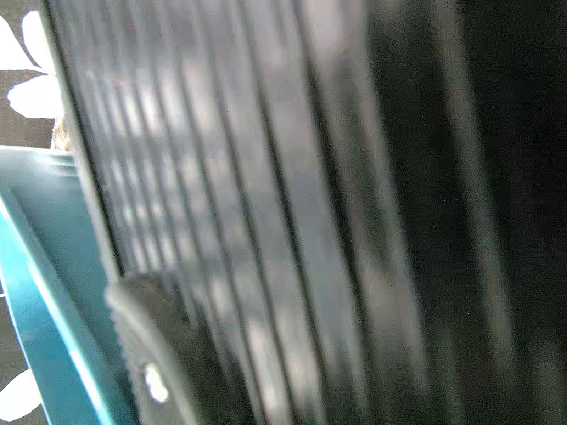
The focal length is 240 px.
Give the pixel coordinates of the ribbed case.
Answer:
[223, 183]

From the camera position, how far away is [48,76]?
27.6cm

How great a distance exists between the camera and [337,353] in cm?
3.9

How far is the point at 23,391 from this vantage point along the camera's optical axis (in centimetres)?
52.4

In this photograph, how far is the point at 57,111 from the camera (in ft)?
1.03

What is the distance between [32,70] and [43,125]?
0.09 metres

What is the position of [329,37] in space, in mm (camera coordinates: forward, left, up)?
(29, -6, 20)

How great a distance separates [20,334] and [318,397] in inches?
11.05

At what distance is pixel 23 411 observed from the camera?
514mm

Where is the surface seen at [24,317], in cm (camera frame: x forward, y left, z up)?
(21.3, 21.3, -8.2)

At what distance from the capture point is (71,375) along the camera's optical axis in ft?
0.64

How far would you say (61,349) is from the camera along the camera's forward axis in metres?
0.21

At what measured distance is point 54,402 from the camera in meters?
0.18

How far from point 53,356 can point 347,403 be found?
0.865 feet
